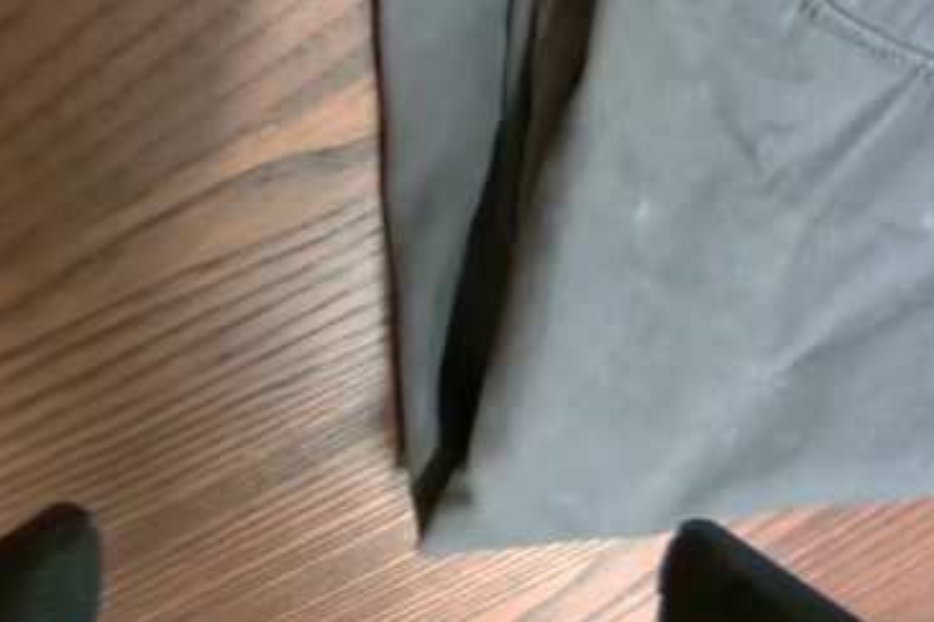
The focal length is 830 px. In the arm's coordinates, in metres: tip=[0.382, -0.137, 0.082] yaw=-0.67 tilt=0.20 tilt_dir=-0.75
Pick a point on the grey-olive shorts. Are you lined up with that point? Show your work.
Grey-olive shorts: at (789, 24)
Spot straight below the gripper: (299, 222)
Offset right in the picture ≈ 0.105 m
Offset up in the picture ≈ 0.038 m
Picture right, in the arm's axes = (cos(yaw), sin(yaw)) = (cos(-0.67), sin(-0.67)) = (0.784, -0.621)
Picture up, in the arm's axes = (-sin(yaw), cos(yaw)) = (0.621, 0.784)
Move = offset right * picture right + offset up * picture up = 0.105 * (0.784, -0.621) + 0.038 * (0.621, 0.784) = (0.106, -0.035) m
Goal = tip + move = (0.382, -0.137) + (0.106, -0.035) = (0.488, -0.172) m
Distance to move = sqrt(0.106^2 + (-0.035)^2) = 0.112 m
Lined up (within 0.02 m)? 0.112 >= 0.02, so no
